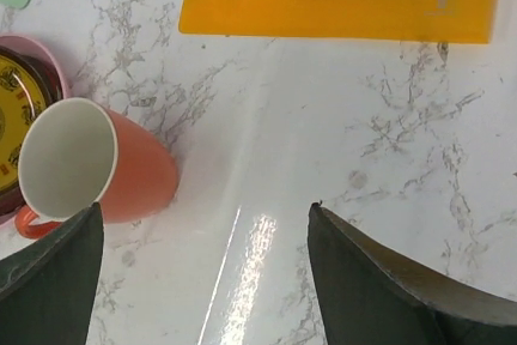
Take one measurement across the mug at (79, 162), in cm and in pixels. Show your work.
Real size ≈ 10.5 cm
Edge pixels: (18, 174), (165, 147)
Size in the image = √((165 - 18)² + (174 - 147)²) = 149 px
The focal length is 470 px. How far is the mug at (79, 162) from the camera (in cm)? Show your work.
Distance = focal length × real size / size in the image = 470 × 10.5 / 149 = 33.1 cm
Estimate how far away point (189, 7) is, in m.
0.414
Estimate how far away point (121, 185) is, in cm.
29.8
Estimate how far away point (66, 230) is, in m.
0.121
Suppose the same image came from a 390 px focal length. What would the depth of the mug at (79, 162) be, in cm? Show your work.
Distance = focal length × real size / size in the image = 390 × 10.5 / 149 = 27.5 cm
